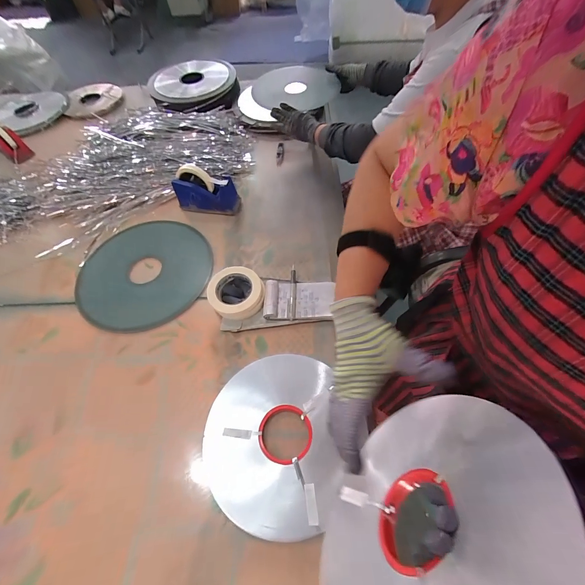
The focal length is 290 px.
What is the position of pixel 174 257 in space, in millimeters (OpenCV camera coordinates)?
(-295, -87, 720)

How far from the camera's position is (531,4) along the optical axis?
6.32 inches

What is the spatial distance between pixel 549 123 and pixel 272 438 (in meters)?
0.51

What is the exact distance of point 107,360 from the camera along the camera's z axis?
58.8 centimetres

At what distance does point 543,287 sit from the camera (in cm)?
18.8

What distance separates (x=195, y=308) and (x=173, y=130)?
1.933ft

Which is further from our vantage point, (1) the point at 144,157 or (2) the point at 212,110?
(2) the point at 212,110

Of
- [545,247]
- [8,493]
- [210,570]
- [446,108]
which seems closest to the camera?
[545,247]

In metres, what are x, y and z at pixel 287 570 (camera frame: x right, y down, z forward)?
(-0.007, 0.401, 0.412)

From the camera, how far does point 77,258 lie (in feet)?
2.32

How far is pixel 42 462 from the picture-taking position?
488 mm

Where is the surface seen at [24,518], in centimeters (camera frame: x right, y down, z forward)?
(-43.8, 37.1, 46.9)

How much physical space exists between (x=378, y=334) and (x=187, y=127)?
910 millimetres

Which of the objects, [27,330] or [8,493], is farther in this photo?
[27,330]

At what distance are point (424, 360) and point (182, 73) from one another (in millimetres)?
1275

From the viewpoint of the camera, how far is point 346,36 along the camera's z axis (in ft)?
7.11

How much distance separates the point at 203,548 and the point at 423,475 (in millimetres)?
354

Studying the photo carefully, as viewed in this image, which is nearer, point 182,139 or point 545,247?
point 545,247

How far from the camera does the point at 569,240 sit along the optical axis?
168mm

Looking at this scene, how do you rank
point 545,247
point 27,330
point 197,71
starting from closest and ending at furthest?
point 545,247
point 27,330
point 197,71

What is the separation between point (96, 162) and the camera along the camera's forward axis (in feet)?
2.69

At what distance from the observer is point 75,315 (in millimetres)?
638

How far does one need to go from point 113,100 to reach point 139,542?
53.82 inches
